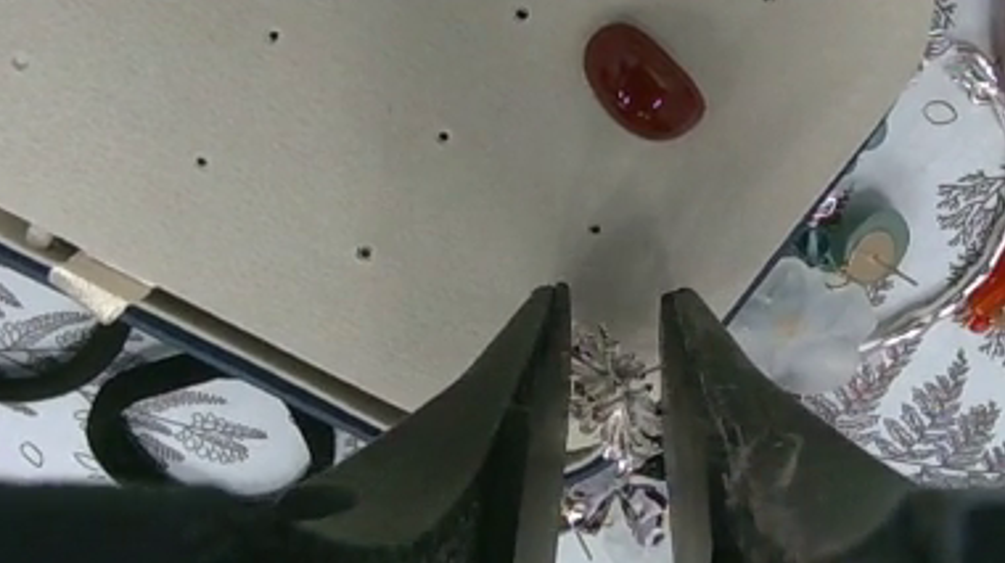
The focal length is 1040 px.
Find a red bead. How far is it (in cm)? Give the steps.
Position in the image: (641, 85)
Endpoints: (591, 37), (685, 131)
Size in pixels = sqrt((685 - 591)^2 + (131 - 37)^2) = 133 px
True size ≈ 1.8 cm
Depth = focal length * true size / size in pixels = 1040 * 1.8 / 133 = 14.1 cm
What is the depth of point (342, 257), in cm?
14.7
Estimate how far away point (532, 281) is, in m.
0.152
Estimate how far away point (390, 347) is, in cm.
15.3
